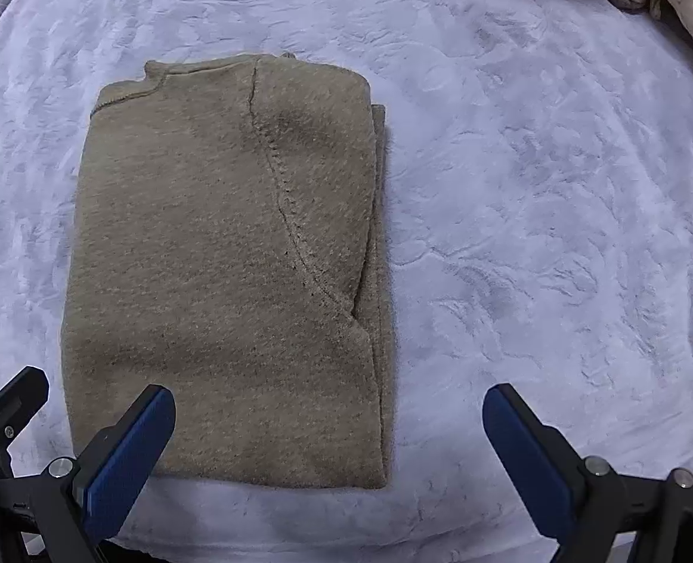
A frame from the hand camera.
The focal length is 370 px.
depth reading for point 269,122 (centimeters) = 21.0
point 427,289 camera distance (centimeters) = 23.6
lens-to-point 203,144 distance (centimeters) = 21.5
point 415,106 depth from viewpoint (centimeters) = 25.9
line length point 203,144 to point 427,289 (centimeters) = 17.5
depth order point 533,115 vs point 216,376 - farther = point 533,115
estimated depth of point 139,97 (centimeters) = 22.6
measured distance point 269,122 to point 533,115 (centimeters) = 20.7
